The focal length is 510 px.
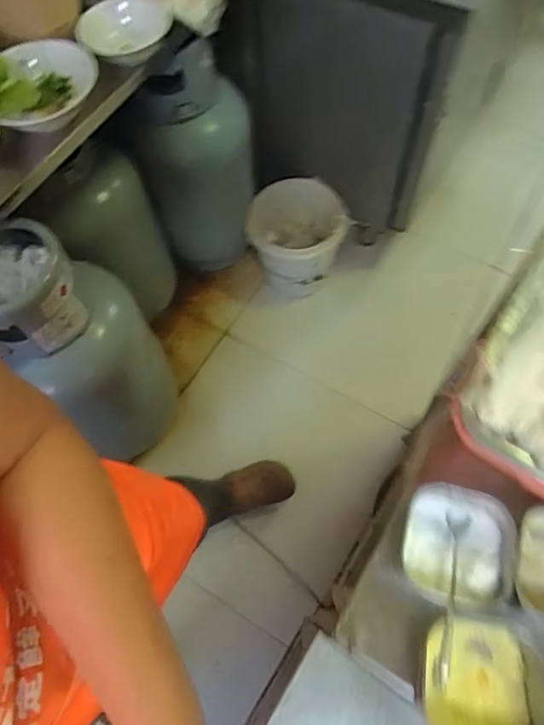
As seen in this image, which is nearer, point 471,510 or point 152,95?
point 471,510

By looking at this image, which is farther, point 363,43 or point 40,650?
point 363,43

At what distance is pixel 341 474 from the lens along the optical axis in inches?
52.88

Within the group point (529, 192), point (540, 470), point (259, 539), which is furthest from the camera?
point (529, 192)

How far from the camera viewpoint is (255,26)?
1094 millimetres

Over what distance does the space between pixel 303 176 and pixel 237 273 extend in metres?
0.347

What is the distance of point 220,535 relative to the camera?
4.318 feet

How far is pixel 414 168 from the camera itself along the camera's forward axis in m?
1.263

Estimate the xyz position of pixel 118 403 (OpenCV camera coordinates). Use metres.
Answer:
(-0.328, 0.086, 1.083)

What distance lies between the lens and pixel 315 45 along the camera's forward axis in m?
1.144

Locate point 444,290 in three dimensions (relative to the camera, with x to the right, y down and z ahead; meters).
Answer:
(0.548, -0.229, 1.613)

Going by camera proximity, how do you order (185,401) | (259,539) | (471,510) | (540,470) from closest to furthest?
(540,470)
(471,510)
(259,539)
(185,401)

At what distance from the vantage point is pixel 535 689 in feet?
1.534

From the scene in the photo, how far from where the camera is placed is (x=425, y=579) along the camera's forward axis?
0.498 meters

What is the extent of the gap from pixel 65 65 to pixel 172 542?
816mm

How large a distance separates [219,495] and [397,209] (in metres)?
0.899

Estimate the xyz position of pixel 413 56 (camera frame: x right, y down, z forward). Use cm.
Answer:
(29.9, -64.7, 107.7)

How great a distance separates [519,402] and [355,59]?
3.221 ft

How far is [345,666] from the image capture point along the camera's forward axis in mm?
498

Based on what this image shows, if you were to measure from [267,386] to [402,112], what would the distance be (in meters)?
0.786

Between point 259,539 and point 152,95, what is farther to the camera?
point 259,539

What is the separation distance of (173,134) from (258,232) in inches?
13.95

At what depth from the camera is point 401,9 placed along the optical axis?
1005mm
